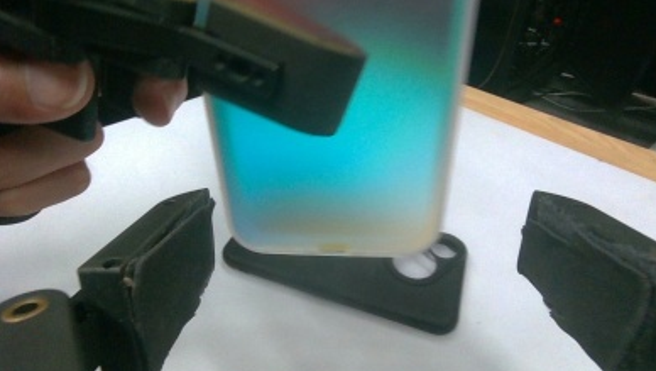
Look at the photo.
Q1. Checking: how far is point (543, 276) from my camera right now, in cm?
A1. 8.1 cm.

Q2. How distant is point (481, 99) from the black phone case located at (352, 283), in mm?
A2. 371 mm.

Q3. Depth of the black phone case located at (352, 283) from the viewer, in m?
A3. 0.239 m.

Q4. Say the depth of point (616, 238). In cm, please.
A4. 6.6 cm.

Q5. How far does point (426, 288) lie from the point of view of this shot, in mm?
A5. 233 mm.

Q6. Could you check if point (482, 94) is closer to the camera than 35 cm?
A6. No.

